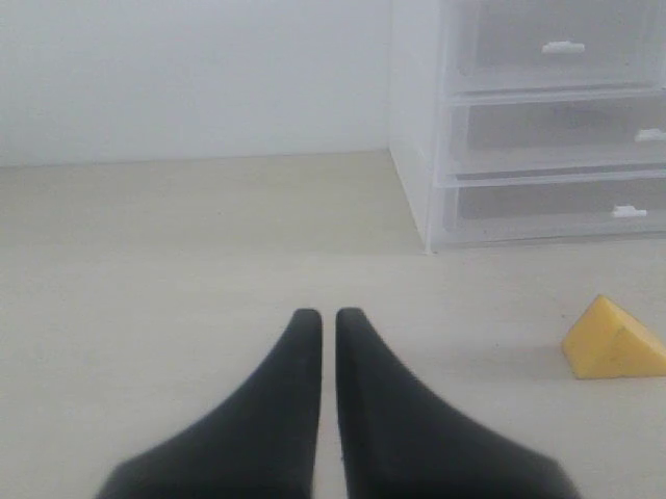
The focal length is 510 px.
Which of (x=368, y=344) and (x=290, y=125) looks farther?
(x=290, y=125)

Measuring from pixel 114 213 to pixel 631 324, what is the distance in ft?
1.629

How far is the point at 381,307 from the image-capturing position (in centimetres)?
41.7

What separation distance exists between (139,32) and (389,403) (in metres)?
0.625

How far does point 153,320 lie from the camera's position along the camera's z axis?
0.413 meters

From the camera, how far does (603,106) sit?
0.414 meters

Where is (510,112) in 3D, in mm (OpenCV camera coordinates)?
(145, -92, 416)

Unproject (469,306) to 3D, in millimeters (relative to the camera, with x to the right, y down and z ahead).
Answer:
(112, 64, 414)

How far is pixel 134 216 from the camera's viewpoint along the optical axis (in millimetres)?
561

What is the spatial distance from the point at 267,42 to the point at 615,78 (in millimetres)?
375

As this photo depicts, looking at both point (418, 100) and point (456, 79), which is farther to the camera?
point (418, 100)

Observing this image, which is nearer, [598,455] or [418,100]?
[598,455]

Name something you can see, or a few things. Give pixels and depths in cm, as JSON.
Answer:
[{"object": "sponge", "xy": [614, 341], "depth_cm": 32.9}]

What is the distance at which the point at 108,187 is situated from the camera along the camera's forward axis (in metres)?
0.624

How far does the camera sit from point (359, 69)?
628 mm

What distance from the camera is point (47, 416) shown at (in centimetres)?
33.6

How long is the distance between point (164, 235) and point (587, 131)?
0.403m

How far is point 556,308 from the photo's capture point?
409 millimetres
